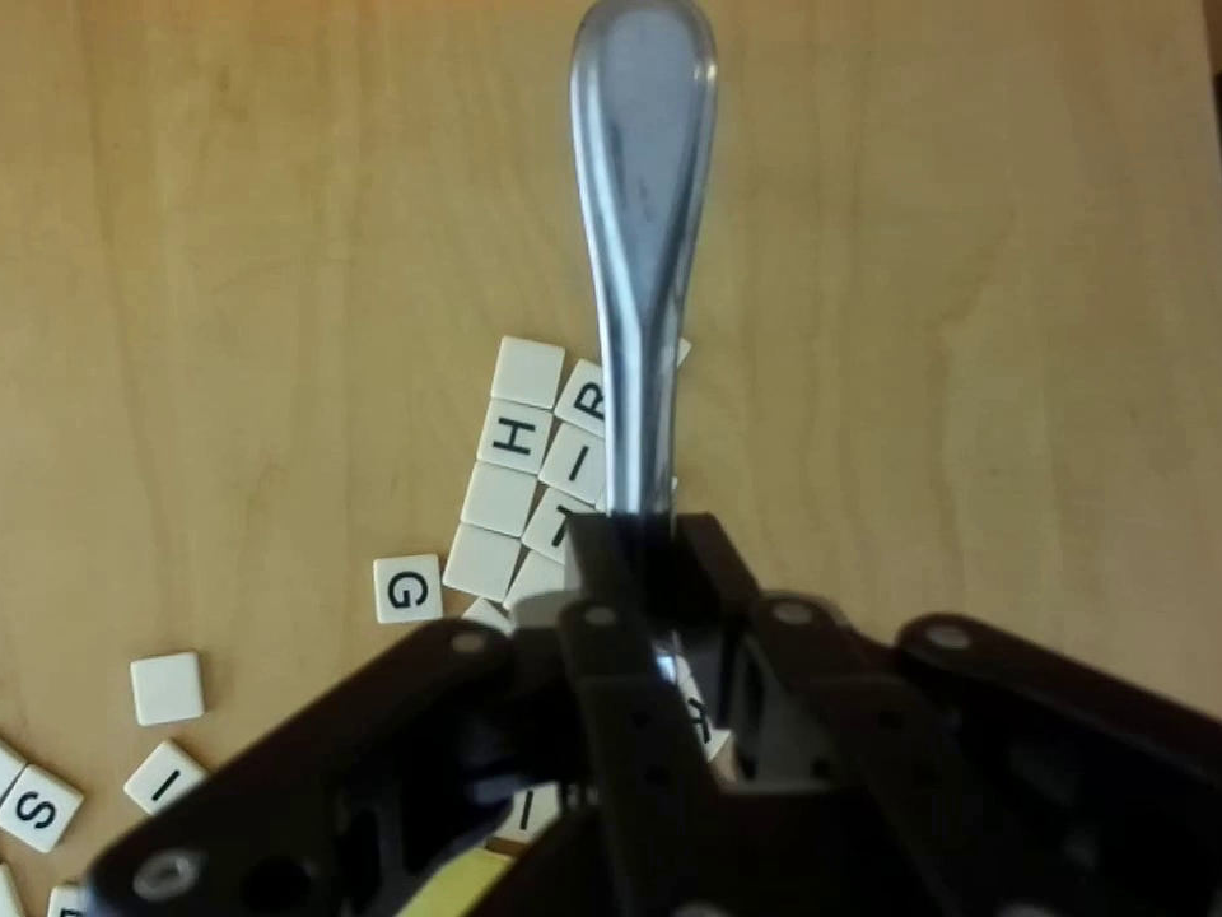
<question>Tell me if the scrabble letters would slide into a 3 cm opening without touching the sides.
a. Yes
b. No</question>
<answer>a</answer>
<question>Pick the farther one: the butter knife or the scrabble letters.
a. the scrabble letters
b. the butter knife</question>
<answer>a</answer>
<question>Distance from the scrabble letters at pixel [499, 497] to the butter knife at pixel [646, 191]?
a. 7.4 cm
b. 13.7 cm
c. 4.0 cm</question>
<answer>b</answer>
